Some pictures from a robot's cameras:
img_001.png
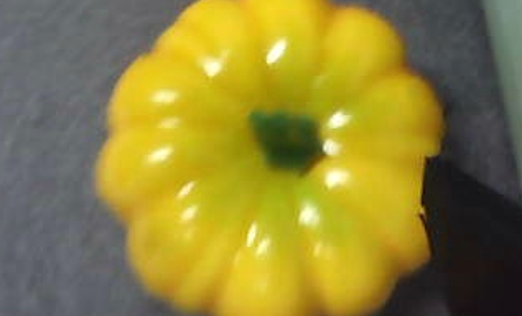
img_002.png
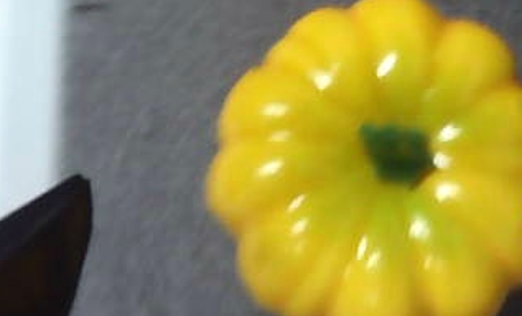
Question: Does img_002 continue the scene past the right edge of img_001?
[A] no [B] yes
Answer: [A] no

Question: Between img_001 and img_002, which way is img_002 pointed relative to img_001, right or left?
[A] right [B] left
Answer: [B] left

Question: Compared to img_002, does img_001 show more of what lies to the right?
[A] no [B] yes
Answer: [B] yes

